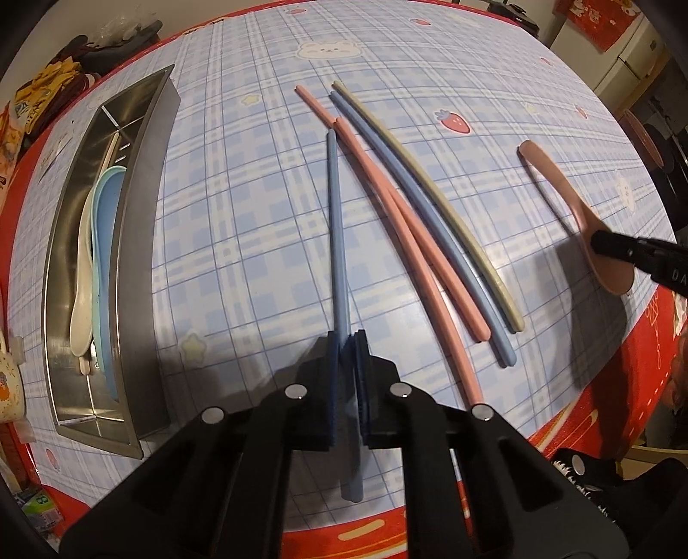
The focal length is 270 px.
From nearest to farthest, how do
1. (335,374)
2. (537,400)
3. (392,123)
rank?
(335,374) → (537,400) → (392,123)

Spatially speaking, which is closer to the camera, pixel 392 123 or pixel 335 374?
pixel 335 374

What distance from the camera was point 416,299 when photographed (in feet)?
0.447

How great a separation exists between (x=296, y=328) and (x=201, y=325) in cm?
5.4

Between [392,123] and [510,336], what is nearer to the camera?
[510,336]

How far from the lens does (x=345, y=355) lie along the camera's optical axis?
0.128 meters

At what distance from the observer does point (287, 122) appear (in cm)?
16.5

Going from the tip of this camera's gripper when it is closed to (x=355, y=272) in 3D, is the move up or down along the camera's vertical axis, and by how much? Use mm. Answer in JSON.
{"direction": "up", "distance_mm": 36}

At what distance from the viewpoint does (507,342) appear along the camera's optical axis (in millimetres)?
126

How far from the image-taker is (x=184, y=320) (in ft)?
0.421

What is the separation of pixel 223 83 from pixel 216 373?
244 mm

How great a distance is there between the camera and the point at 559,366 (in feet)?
0.417

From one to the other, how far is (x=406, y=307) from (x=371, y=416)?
0.074 m

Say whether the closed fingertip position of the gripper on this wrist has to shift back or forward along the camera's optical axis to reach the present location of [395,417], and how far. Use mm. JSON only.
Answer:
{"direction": "back", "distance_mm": 61}

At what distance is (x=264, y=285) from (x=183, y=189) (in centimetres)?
9.3

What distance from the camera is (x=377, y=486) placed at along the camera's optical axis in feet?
0.358

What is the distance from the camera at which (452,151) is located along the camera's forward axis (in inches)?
6.44

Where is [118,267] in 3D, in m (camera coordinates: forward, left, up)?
(0.095, 0.111, 0.004)

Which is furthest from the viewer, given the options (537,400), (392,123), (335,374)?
(392,123)

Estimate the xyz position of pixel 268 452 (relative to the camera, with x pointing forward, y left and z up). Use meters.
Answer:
(0.053, 0.019, -0.043)

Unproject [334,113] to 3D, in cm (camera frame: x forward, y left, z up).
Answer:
(16.8, 0.7, 11.9)

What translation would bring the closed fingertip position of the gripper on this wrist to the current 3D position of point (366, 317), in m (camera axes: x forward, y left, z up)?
(0.002, -0.012, 0.014)

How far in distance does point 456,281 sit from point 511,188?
9.4cm

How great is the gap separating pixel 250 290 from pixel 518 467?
0.138 metres

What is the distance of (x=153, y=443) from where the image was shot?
0.107 metres

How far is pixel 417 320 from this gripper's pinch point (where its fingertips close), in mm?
40

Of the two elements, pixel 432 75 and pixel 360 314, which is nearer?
pixel 360 314
